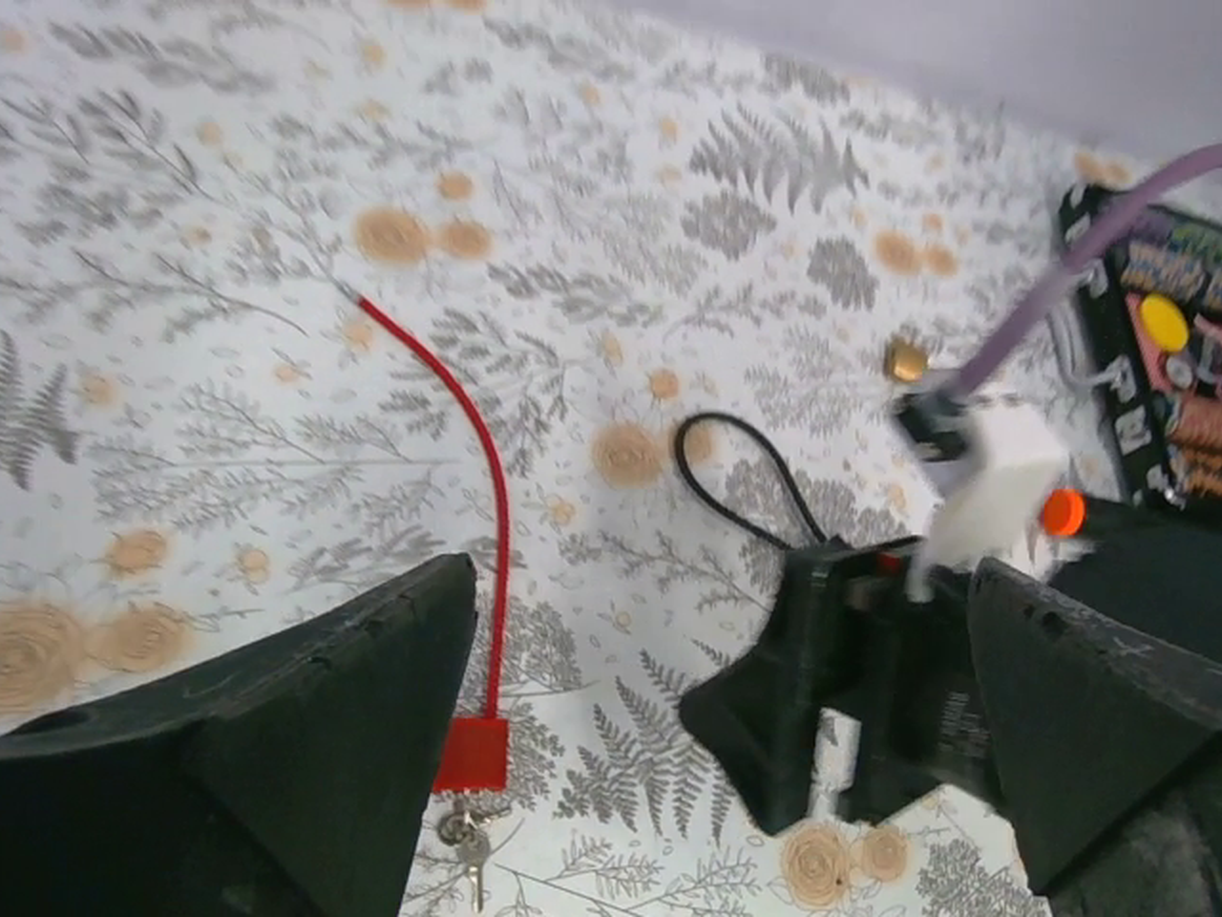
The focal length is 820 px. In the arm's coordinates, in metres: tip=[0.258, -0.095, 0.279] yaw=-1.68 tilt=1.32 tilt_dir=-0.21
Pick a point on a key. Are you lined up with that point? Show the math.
Key: at (472, 849)
Where the gripper would land if it went straight down: (499, 731)
Offset right in the image ≈ -0.004 m
Offset up in the image ≈ -0.049 m
Image right, in the arm's axes = (cos(yaw), sin(yaw)) = (cos(-1.68), sin(-1.68)) = (-0.109, -0.994)
Image up, in the arm's axes = (-sin(yaw), cos(yaw)) = (0.994, -0.109)
Move = offset right · image right + offset up · image up = -0.004 · (-0.109, -0.994) + (-0.049) · (0.994, -0.109) = (-0.048, 0.009) m
Target = tip + move = (0.258, -0.095) + (-0.048, 0.009) = (0.210, -0.086) m
Length of the move = √((-0.048)² + 0.009²) = 0.049 m
Lined up (within 0.02 m)? 0.049 ≥ 0.02, so no
